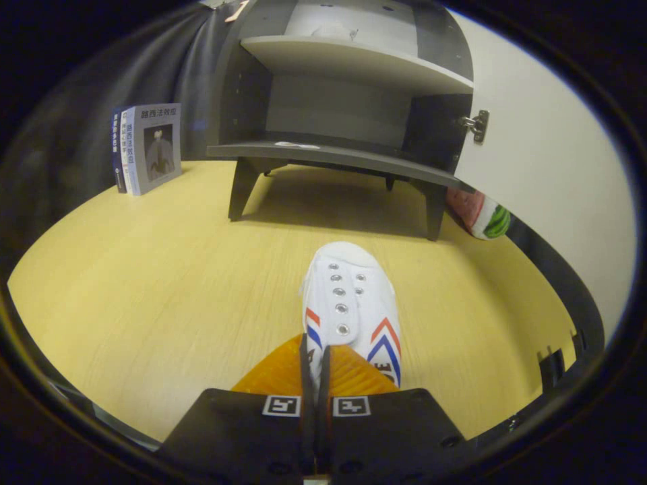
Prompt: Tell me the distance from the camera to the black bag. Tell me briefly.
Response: There isn't a black bag in this view.

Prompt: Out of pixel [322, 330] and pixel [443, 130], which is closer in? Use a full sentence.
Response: Measured from the camera, the closer of pixel [322, 330] and pixel [443, 130] is pixel [322, 330].

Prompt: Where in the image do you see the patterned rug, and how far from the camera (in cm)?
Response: I'd need a view that shows the patterned rug, and this one doesn't.

